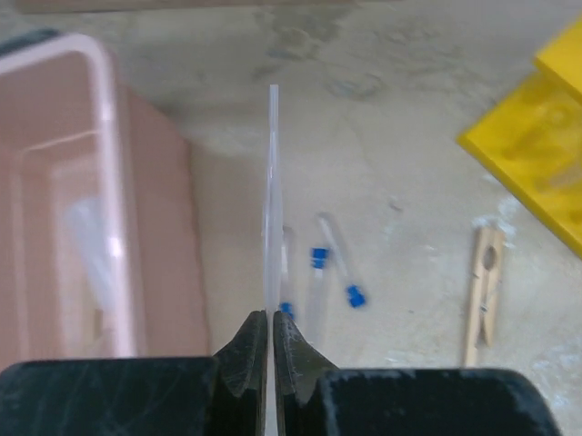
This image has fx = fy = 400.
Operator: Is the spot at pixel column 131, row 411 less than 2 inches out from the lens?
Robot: yes
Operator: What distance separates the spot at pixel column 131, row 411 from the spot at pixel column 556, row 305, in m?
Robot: 0.344
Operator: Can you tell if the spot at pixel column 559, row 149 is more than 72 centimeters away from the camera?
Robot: no
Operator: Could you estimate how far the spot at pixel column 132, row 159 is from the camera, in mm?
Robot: 265
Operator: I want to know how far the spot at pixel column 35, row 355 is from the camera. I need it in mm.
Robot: 367
